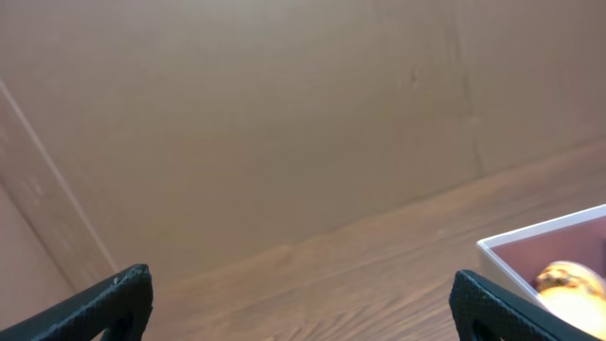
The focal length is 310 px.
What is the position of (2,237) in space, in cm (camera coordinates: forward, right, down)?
(56.6, -56.1, 12.1)

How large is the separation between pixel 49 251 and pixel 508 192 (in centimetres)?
92.2

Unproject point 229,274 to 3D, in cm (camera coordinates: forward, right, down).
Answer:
(62.4, -15.3, 20.8)

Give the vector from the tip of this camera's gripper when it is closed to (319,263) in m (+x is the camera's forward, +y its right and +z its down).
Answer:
(0.460, 0.028, 0.132)

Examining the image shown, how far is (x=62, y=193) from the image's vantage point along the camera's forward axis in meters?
0.604

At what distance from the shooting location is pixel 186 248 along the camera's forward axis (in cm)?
65.4

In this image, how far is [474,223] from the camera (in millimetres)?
515

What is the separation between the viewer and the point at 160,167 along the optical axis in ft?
1.972

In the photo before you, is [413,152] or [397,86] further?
[413,152]

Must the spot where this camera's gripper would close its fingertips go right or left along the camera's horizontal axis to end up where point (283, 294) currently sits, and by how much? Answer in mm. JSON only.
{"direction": "left", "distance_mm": 34}

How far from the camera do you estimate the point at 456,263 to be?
43.8cm

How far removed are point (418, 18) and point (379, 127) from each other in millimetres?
209

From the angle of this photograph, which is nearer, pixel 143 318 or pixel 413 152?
pixel 143 318

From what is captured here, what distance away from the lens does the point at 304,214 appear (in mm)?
651

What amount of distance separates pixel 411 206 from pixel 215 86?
17.86 inches

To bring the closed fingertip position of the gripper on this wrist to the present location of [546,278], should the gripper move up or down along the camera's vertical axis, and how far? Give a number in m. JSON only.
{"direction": "down", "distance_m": 0.076}

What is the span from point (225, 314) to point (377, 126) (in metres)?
0.438

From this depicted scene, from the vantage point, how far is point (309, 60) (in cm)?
56.6

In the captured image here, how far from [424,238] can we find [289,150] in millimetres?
295

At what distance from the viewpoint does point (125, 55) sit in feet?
1.770

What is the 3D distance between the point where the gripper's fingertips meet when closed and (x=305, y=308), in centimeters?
40.0

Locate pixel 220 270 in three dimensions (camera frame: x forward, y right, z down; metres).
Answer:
(0.651, -0.179, 0.209)

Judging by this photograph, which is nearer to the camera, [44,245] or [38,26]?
[38,26]

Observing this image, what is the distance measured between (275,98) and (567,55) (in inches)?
22.93

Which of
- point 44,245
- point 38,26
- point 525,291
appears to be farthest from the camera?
point 44,245

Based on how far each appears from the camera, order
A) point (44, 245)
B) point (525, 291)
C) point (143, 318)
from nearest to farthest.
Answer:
point (143, 318)
point (525, 291)
point (44, 245)

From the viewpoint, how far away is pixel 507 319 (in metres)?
0.070
